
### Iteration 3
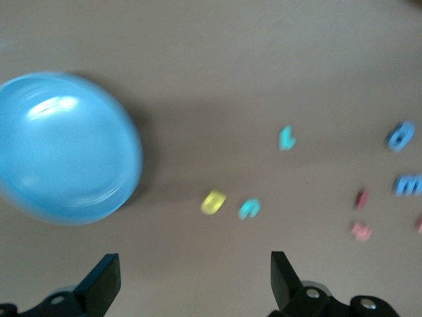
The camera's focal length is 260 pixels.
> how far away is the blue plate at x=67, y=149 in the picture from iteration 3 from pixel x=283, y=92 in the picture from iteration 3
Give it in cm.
That's roughly 29.8cm.
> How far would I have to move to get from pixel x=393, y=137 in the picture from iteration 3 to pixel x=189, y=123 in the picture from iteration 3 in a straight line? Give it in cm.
I get 27.2cm.

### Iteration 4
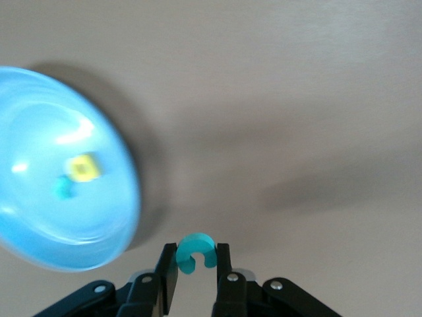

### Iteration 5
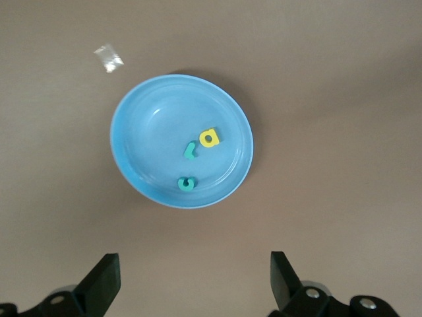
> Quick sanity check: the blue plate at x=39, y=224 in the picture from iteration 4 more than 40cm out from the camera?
nope
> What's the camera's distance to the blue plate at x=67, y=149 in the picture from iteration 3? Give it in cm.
Looks like 34.4cm.
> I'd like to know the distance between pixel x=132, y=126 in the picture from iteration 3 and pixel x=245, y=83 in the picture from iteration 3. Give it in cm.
~15.9cm
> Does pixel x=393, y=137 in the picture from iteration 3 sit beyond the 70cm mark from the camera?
nope
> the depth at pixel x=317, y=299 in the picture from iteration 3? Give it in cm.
10.0cm, roughly.
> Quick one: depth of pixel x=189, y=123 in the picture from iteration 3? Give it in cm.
It's roughly 33.9cm from the lens.
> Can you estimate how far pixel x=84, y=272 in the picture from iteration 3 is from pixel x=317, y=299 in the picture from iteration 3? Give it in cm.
They're about 43.7cm apart.
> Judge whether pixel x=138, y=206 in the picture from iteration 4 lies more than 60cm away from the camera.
nope
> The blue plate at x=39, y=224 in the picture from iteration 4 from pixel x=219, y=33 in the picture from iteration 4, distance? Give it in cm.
approx 26.9cm
